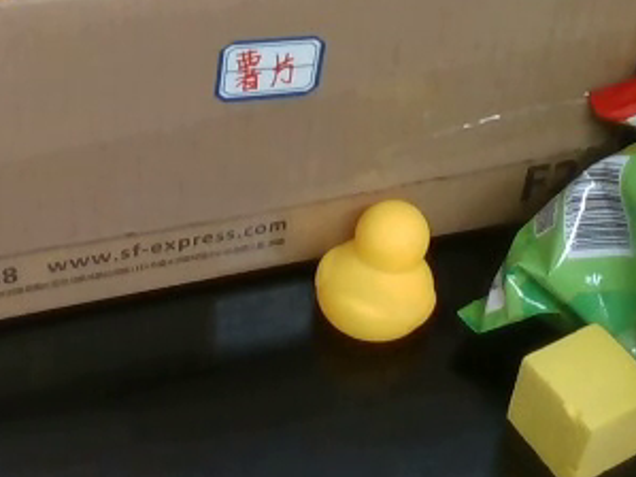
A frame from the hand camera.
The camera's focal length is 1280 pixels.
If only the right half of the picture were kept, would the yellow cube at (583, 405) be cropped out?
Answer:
No.
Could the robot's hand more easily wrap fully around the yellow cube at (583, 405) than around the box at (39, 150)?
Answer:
Yes.
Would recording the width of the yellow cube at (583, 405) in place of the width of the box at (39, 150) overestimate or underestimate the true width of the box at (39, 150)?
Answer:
Underestimate.
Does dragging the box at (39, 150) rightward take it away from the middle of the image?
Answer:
No.
